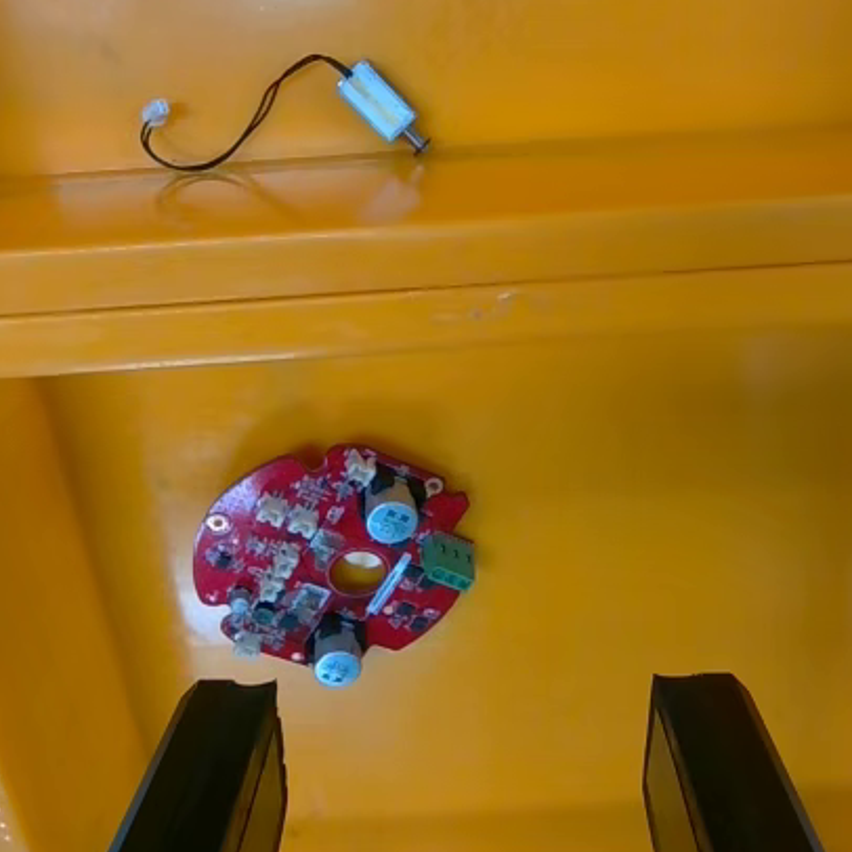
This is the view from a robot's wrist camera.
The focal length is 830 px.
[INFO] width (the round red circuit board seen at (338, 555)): 9.5 centimeters
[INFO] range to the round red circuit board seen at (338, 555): 27.1 centimeters
